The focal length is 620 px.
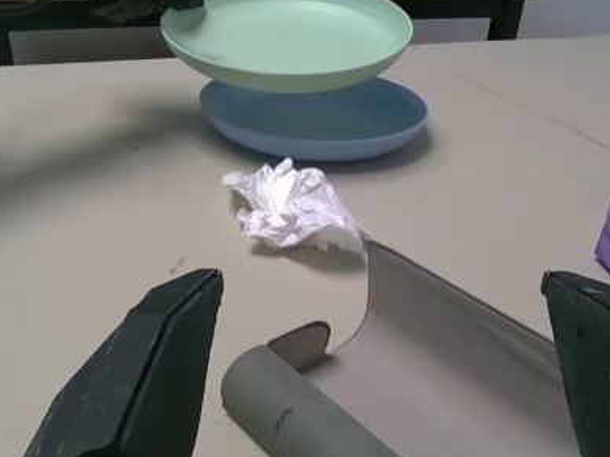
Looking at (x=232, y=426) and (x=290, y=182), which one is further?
(x=290, y=182)

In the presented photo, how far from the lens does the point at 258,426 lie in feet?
0.78

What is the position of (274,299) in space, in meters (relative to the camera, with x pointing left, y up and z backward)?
(0.015, -0.037, -0.329)

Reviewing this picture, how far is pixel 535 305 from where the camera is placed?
33.7 centimetres

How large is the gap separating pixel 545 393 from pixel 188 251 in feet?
0.69

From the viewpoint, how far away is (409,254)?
0.38 metres

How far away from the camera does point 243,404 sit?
0.798 feet

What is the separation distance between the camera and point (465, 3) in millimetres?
1404

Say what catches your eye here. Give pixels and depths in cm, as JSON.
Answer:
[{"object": "pale blue plate", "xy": [315, 118], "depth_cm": 55.6}]

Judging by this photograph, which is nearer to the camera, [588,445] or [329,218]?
[588,445]

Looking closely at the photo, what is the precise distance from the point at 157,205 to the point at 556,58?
66.0 centimetres

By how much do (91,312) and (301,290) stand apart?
0.351ft

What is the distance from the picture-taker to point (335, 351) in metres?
0.29

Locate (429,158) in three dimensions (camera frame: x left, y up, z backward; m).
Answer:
(-0.103, 0.058, -0.510)

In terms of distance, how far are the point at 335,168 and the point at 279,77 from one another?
0.266 feet

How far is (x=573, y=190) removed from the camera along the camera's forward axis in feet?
1.55

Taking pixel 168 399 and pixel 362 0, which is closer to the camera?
pixel 168 399

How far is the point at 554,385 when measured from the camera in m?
0.23
